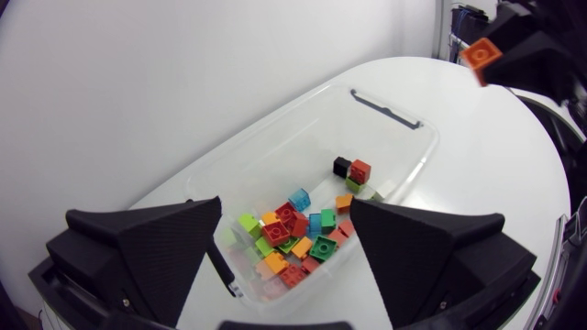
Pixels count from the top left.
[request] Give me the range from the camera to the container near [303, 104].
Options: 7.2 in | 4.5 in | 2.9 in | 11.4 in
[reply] 11.4 in
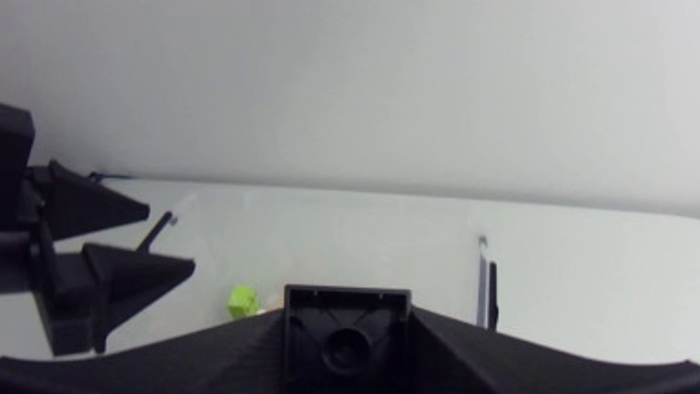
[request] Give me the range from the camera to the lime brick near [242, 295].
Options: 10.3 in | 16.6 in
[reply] 16.6 in
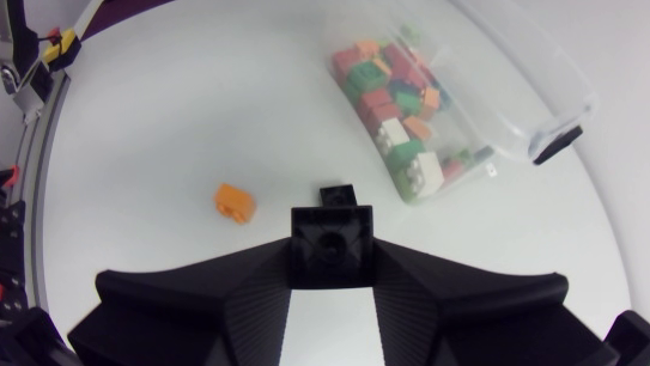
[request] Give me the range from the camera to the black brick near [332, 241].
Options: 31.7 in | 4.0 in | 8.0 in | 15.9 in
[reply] 4.0 in
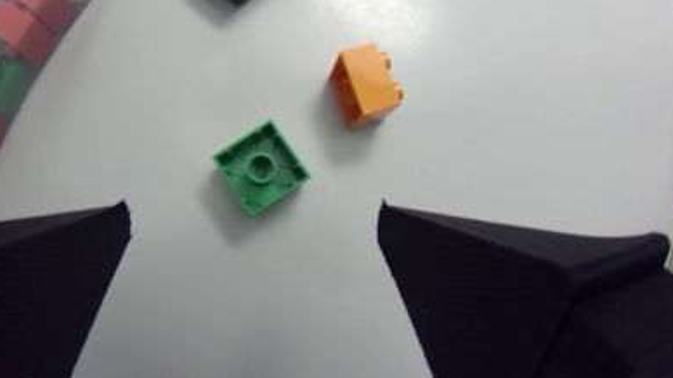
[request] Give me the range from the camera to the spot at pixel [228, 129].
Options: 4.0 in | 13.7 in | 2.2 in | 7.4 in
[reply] 7.4 in
